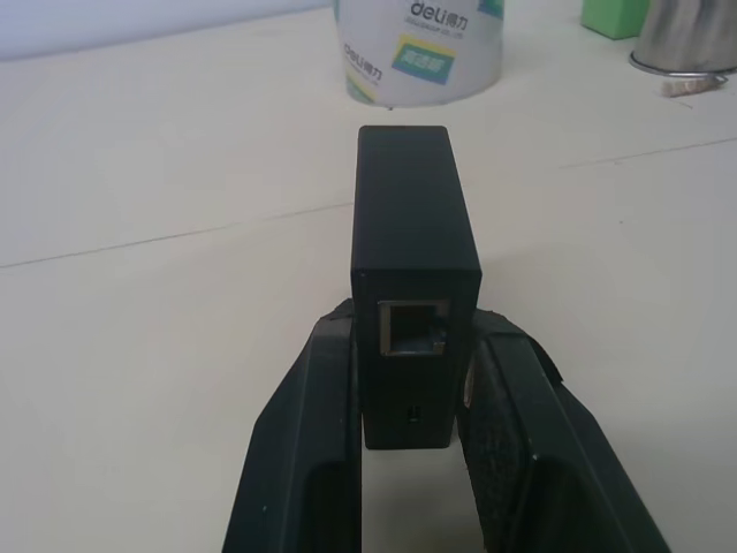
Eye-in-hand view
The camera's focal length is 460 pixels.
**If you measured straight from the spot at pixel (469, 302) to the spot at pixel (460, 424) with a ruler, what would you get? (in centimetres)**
Roughly 3 cm.

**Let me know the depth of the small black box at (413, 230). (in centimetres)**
Roughly 8 cm.

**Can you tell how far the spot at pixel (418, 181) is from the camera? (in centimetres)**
Roughly 9 cm.

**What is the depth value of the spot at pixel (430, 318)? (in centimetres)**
It's about 8 cm away.

